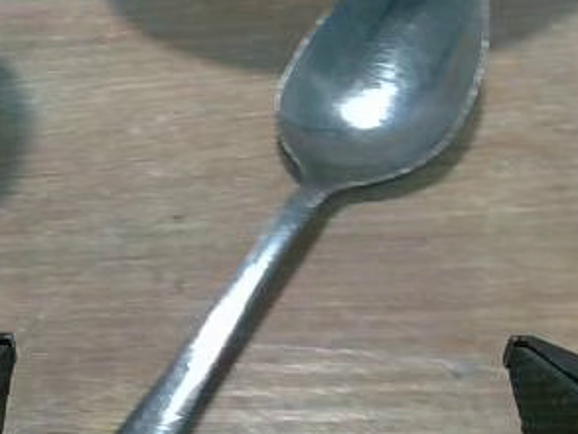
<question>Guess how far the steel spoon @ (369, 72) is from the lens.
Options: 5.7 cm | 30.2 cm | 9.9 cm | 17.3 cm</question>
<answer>17.3 cm</answer>
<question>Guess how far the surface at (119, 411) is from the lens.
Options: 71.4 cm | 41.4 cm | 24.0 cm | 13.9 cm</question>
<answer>13.9 cm</answer>
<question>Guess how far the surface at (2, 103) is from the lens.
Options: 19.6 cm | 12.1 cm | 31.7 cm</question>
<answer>19.6 cm</answer>
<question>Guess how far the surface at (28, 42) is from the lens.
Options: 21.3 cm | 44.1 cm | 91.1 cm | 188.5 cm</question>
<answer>21.3 cm</answer>
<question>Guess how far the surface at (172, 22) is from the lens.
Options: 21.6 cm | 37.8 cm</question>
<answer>21.6 cm</answer>
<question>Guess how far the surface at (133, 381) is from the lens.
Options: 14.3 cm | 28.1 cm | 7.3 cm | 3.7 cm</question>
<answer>14.3 cm</answer>
